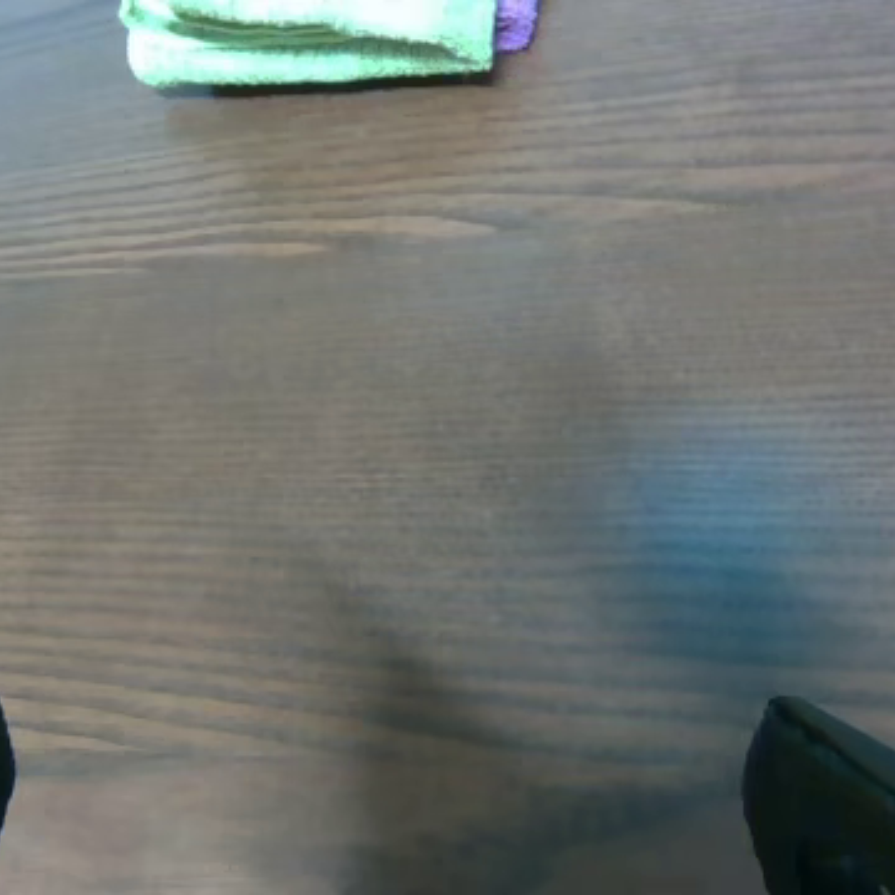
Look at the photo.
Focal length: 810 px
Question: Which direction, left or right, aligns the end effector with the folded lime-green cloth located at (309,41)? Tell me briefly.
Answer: Left.

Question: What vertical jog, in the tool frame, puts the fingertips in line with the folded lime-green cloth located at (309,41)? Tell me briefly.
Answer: It's 77mm up in the gripper's frame.

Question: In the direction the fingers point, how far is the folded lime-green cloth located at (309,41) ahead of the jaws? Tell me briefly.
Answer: About 294mm.

